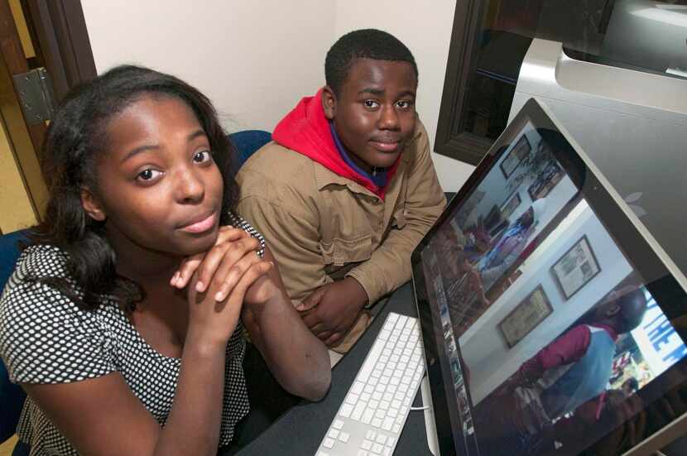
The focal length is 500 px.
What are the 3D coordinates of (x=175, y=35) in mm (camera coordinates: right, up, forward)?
(-496, 568, 1472)

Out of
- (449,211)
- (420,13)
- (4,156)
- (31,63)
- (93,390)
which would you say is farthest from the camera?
(4,156)

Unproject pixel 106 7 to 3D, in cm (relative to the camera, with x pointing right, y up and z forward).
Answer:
(-61, 57, 129)

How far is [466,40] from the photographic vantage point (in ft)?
5.73

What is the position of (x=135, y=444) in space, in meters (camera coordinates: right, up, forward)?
(-0.32, -0.34, 0.77)

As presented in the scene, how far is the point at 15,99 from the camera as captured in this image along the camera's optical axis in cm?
133

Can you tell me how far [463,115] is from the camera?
76.1 inches

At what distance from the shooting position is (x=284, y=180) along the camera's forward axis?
4.13 feet

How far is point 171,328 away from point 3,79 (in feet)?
2.98

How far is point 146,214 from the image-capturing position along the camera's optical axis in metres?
0.75

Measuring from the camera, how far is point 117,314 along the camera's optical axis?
88cm

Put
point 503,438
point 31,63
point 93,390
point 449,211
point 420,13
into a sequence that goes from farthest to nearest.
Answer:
point 420,13
point 31,63
point 449,211
point 93,390
point 503,438

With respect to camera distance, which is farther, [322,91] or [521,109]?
[322,91]

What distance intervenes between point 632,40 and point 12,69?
147 centimetres

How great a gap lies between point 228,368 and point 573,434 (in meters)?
0.76

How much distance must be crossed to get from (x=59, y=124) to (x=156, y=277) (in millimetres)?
325

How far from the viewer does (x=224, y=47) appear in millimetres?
1644

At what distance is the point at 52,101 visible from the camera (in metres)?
1.34

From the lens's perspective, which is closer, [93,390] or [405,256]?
[93,390]

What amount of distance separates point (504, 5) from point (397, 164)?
2.46ft

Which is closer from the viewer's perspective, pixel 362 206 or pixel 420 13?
pixel 362 206

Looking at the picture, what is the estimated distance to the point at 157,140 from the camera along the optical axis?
0.74 m

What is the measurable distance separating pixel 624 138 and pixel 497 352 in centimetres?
47
